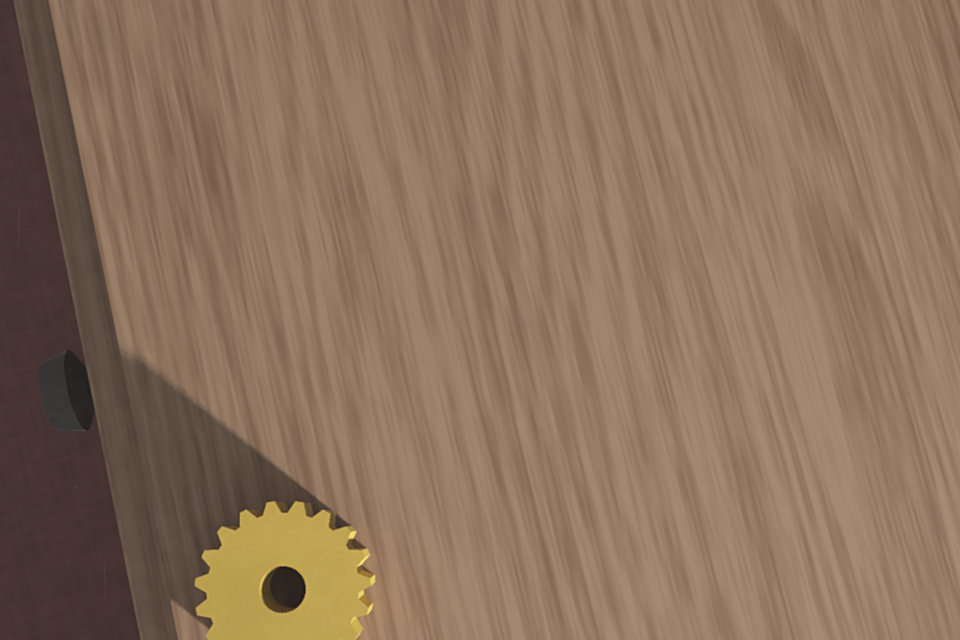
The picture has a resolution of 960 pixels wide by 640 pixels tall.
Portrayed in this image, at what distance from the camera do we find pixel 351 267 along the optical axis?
0.38m

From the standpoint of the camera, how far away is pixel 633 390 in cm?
37.6

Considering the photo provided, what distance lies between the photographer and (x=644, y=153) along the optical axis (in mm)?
386

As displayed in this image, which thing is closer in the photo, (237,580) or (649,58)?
(237,580)

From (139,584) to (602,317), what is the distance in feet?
0.49

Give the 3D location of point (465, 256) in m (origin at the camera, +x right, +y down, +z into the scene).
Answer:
(-0.004, -0.018, 0.380)

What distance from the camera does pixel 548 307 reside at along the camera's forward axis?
379 mm

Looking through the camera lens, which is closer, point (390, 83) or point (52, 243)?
point (390, 83)

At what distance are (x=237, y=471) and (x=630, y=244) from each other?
0.420ft

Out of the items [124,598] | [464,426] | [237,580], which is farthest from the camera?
[124,598]

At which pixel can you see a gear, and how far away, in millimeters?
(299, 548), 346 millimeters

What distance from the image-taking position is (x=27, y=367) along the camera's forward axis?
0.65 metres

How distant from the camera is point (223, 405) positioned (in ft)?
1.22

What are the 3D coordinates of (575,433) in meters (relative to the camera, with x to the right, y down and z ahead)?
(0.027, 0.032, 0.374)

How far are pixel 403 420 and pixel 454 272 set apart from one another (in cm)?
4.5

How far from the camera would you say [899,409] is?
37.7 centimetres

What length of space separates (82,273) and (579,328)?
0.473 ft

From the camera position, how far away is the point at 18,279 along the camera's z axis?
65.8 cm
